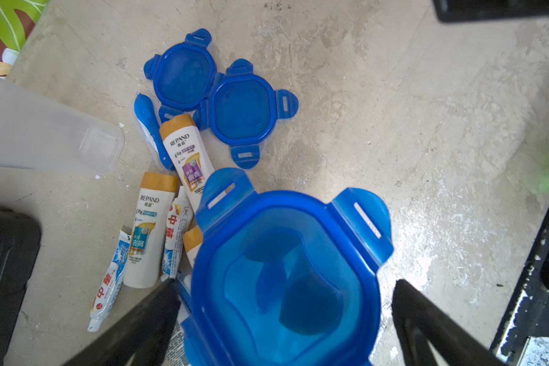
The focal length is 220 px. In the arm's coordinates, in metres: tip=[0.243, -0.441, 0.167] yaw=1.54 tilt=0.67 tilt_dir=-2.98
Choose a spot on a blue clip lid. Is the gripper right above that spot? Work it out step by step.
Blue clip lid: pixel (285, 304)
Spot straight below the gripper: (286, 290)
Error right in the picture ≈ -0.001 m
Error up in the picture ≈ -0.006 m
Picture right, in the arm's axes = (cos(yaw), sin(yaw)) = (cos(1.54), sin(1.54)) = (0.031, 1.000)
Picture up, in the arm's axes = (-sin(yaw), cos(yaw)) = (-1.000, 0.031)
Move = error right × picture right + error up × picture up = -0.001 × (0.031, 1.000) + (-0.006) × (-1.000, 0.031) = (0.006, -0.001) m
New position = tip + move = (0.243, -0.441) + (0.006, -0.001) = (0.249, -0.442) m
Length of the move = √(0.006² + (-0.001)²) = 0.006 m
Lined up (within 0.02 m)? 0.006 < 0.02, so yes
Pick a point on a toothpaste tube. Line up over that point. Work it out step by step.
Toothpaste tube: pixel (113, 279)
Spot straight below the gripper: (286, 290)
Error right in the picture ≈ -0.223 m
Error up in the picture ≈ -0.038 m (as if seen from straight overhead; perspective puts the point's pixel above the landing spot)
Picture right, in the arm's axes = (cos(yaw), sin(yaw)) = (cos(1.54), sin(1.54)) = (0.031, 1.000)
Picture up, in the arm's axes = (-sin(yaw), cos(yaw)) = (-1.000, 0.031)
Move = error right × picture right + error up × picture up = -0.223 × (0.031, 1.000) + (-0.038) × (-1.000, 0.031) = (0.031, -0.224) m
New position = tip + move = (0.243, -0.441) + (0.031, -0.224) = (0.274, -0.665) m
Length of the move = √(0.031² + (-0.224)²) = 0.226 m
Already lined up (within 0.02 m)? 0.226 ≥ 0.02, so no
